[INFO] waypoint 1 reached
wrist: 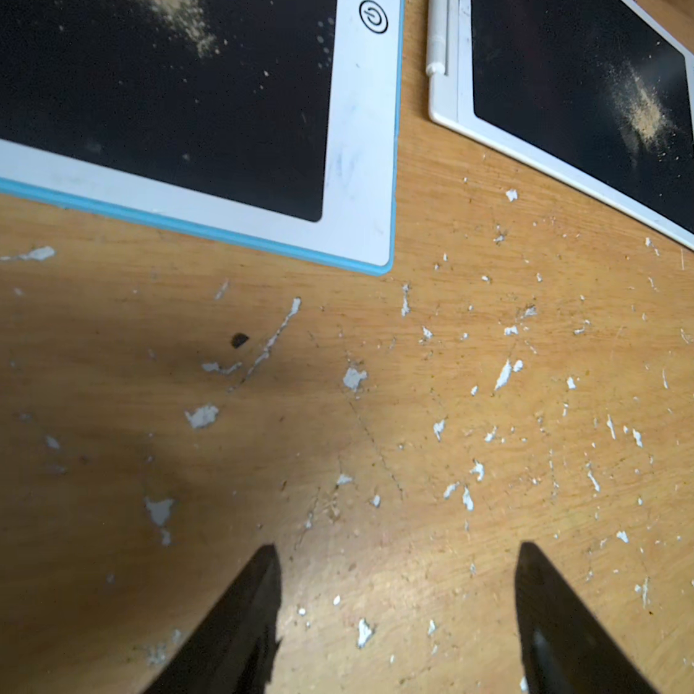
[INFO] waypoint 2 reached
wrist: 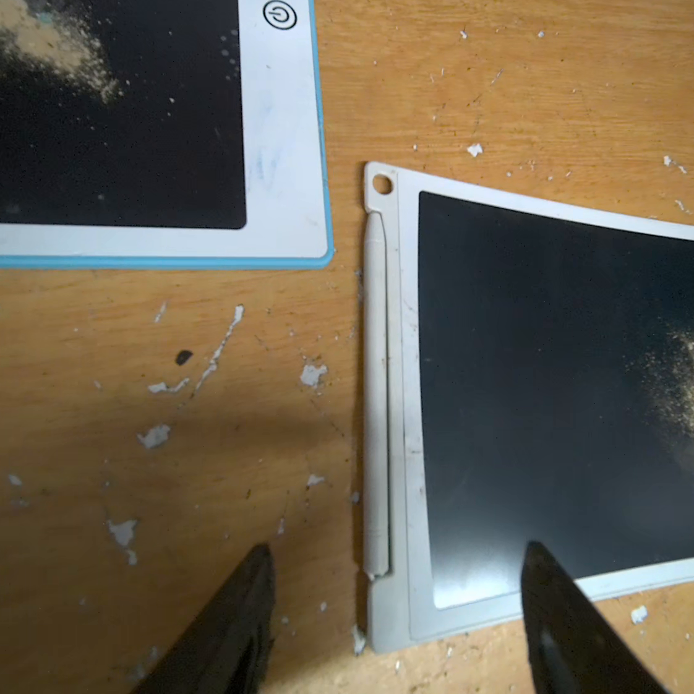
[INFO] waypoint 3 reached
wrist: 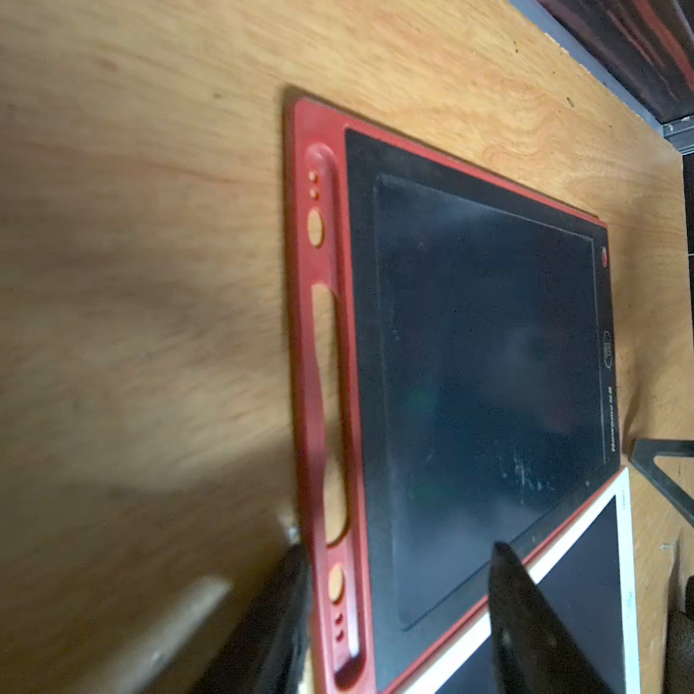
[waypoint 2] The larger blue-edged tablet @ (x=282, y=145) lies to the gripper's left.
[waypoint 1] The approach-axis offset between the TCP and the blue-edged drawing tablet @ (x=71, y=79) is 6.6 centimeters.
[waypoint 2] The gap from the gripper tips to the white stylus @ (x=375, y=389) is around 5.9 centimeters.
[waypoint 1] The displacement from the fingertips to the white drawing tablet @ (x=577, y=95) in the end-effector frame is 10.5 centimeters right, 9.1 centimeters up and 19.9 centimeters forward.
